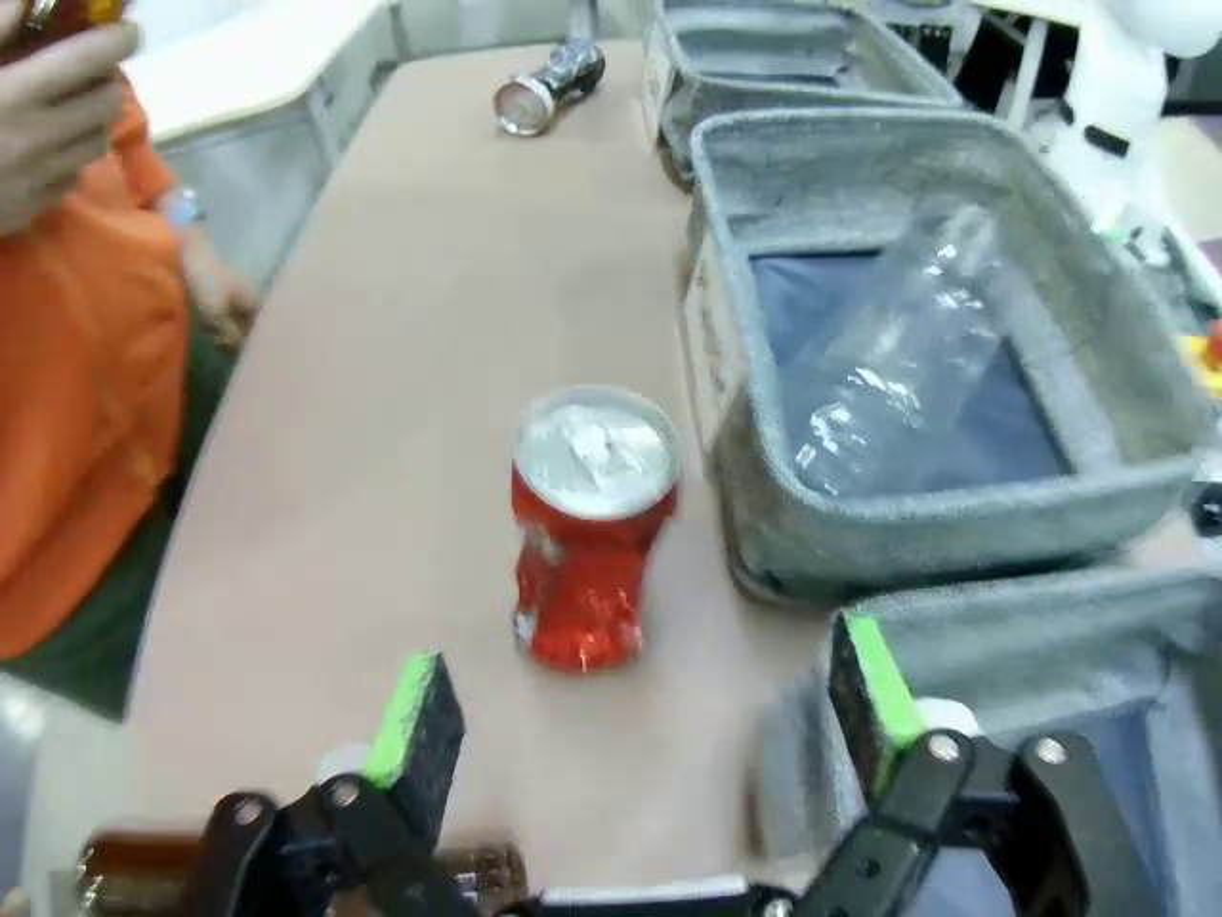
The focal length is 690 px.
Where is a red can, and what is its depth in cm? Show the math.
Pixel: (594, 526)
Edges: (522, 530), (659, 530)
Span in the image = 659 − 522 = 137 px
True span ≈ 4.3 cm
Distance = focal length × true span / span in the image = 690 × 4.3 / 137 = 21.7 cm
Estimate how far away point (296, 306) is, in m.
0.449
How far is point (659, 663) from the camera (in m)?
0.291
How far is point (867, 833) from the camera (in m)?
0.076
